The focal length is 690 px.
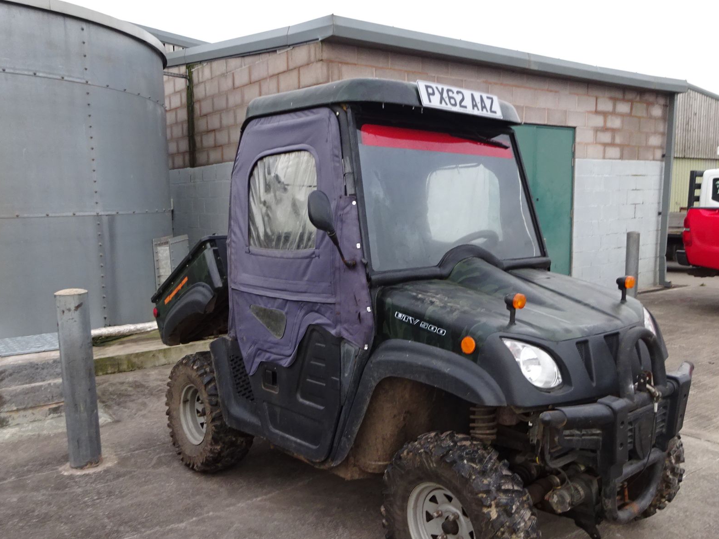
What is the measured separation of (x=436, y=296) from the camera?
10.4 ft

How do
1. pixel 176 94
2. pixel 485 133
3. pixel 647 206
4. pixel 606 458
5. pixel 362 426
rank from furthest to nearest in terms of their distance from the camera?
1. pixel 647 206
2. pixel 176 94
3. pixel 485 133
4. pixel 362 426
5. pixel 606 458

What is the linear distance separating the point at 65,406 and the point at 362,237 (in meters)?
2.64

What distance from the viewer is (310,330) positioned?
357 cm

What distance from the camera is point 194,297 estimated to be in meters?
4.49

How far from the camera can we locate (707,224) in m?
9.90

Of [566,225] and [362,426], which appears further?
[566,225]

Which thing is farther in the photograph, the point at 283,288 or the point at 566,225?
the point at 566,225

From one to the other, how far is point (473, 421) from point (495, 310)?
0.54 metres

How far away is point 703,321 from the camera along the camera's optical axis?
30.6 feet

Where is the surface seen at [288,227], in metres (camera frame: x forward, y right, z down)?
(3.75, -0.39, -0.23)

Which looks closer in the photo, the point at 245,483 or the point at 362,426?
the point at 362,426

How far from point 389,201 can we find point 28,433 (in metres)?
3.83

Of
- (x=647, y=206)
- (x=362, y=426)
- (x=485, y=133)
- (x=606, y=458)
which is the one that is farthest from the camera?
(x=647, y=206)

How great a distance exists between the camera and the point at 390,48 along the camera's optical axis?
8093 mm

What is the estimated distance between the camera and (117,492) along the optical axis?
171 inches

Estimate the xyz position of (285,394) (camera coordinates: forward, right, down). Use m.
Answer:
(3.75, -0.41, 0.68)

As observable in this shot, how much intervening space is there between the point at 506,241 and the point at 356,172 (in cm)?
107

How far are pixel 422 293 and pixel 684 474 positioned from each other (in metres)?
2.35

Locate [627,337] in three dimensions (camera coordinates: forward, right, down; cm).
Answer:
(296, 116, 30)

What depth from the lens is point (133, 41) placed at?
811cm

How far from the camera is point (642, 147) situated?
477 inches

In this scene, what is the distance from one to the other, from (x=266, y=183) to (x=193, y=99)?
6.56 meters
